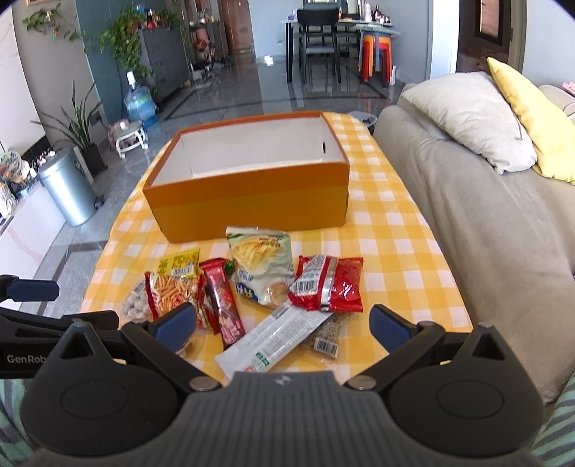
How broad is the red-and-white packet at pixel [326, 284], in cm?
around 7.4 cm
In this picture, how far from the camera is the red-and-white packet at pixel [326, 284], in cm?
around 28.8 cm
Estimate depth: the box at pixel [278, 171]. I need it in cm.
around 34.2 cm
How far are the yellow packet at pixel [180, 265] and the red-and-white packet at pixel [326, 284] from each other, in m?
around 0.207 m
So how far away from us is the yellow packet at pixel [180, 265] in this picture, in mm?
around 363 mm
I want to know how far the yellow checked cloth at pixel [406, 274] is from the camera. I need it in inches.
around 13.5 in
